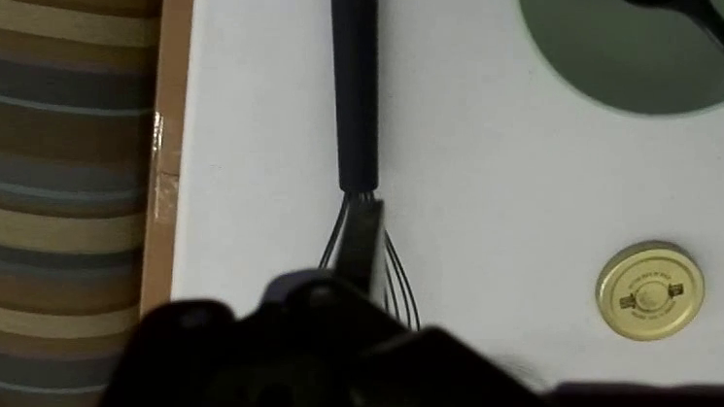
The width across the lid works out to 7 cm.
